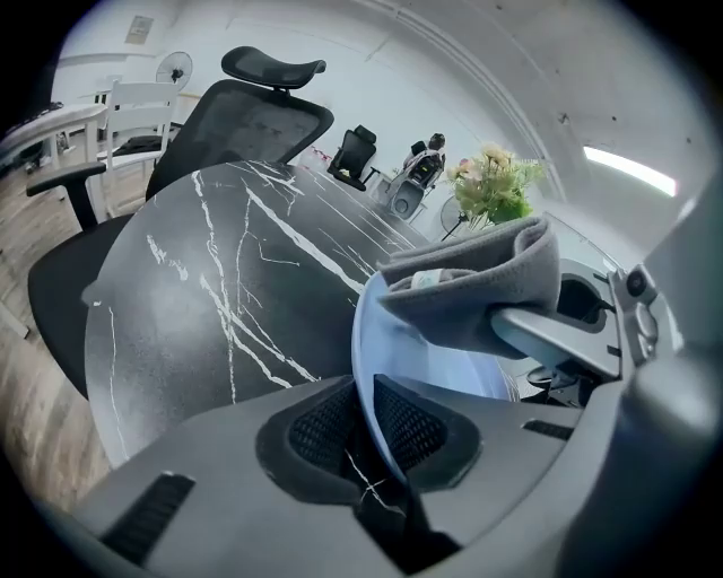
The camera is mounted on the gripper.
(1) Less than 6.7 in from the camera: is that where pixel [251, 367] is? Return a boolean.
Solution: True
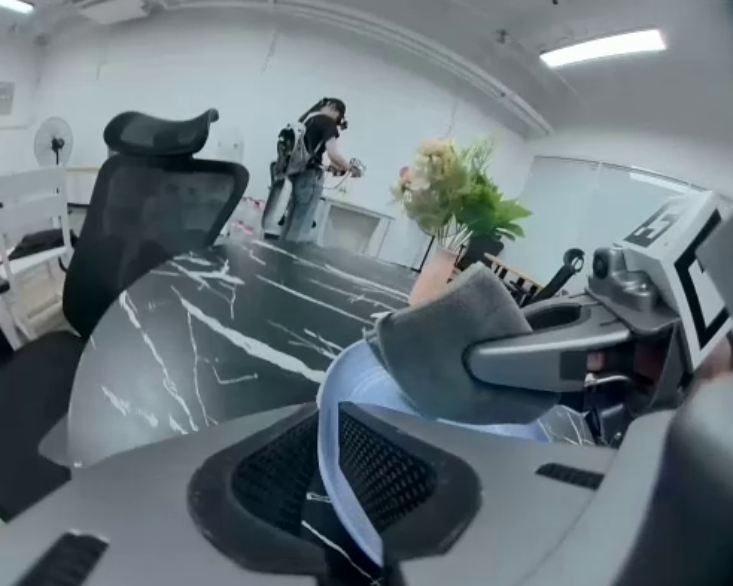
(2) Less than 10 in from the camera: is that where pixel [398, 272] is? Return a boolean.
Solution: False
